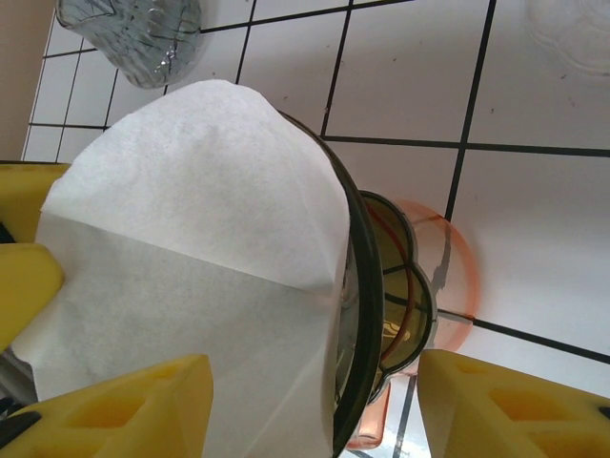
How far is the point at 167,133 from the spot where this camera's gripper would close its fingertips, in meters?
0.070

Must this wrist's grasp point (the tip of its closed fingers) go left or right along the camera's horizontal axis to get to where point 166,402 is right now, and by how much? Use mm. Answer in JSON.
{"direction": "left", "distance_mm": 27}

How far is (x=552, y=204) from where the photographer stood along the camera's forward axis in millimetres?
198

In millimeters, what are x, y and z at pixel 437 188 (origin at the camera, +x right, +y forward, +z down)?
(81, 231, -27)

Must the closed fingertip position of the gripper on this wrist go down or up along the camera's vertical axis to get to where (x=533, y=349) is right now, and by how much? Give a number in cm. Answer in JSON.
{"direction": "down", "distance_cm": 2.7}

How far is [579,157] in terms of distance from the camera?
194 millimetres

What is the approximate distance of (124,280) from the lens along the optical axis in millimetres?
114

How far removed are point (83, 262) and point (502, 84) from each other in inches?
9.10

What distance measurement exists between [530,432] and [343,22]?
0.293 meters

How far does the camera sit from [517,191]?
20.8 cm

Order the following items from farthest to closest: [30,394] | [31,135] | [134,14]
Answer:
[31,135] > [30,394] > [134,14]

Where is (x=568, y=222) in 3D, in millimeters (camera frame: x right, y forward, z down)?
(137, 194, -5)

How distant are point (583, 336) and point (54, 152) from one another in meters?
0.588

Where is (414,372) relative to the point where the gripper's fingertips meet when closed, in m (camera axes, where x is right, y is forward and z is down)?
(0.063, 0.129, 0.048)

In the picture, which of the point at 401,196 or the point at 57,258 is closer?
the point at 57,258

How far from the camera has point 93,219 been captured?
10.6 centimetres

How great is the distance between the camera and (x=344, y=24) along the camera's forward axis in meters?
0.280

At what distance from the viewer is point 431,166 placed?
0.234 m

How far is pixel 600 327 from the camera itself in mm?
182

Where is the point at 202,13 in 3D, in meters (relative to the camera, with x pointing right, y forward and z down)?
(-0.101, 0.369, -0.216)

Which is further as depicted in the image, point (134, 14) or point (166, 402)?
point (134, 14)

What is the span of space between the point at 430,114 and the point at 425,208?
0.060 m

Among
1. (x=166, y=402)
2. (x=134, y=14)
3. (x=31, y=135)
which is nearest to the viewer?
(x=166, y=402)

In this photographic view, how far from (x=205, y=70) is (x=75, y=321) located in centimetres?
30.4

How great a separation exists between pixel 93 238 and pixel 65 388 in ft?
0.152

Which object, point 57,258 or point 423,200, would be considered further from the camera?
point 423,200

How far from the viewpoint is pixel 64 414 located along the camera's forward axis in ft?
0.209
